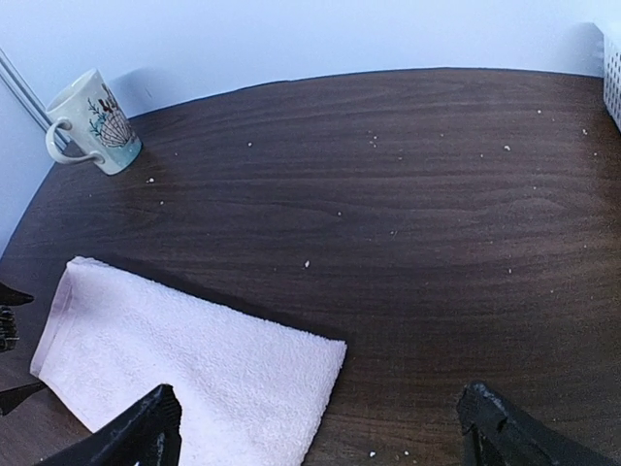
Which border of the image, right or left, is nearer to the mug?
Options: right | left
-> left
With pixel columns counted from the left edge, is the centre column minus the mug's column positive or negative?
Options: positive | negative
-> positive
